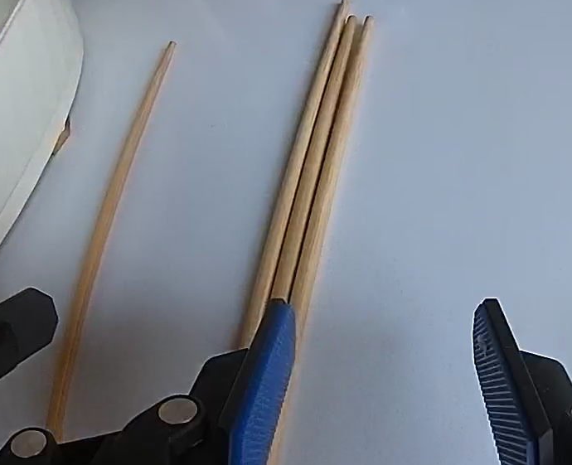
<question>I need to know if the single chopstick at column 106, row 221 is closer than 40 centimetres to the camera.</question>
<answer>yes</answer>
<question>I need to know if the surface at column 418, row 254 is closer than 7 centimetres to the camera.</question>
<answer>no</answer>
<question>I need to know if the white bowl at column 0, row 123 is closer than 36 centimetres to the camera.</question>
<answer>yes</answer>
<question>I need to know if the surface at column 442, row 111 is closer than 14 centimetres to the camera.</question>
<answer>no</answer>
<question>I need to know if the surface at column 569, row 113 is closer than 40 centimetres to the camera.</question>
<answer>yes</answer>
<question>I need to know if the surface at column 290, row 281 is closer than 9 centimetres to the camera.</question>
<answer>no</answer>
